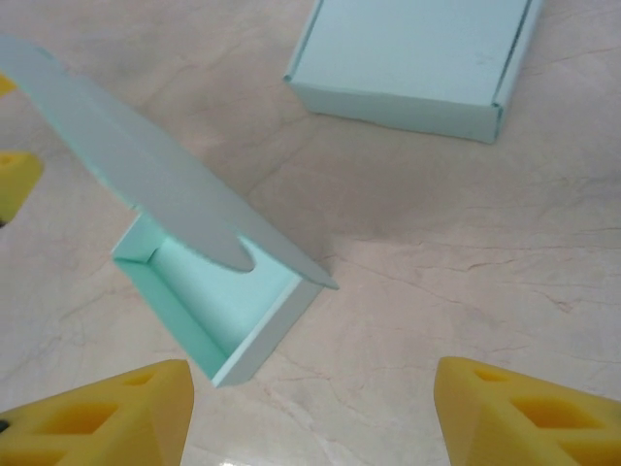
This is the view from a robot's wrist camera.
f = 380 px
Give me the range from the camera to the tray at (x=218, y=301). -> 0.309 m
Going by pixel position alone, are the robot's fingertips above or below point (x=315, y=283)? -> below
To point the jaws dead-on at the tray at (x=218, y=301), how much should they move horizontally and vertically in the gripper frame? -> 0.073 m left, then 0.113 m down
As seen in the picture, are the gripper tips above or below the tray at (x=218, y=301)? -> below
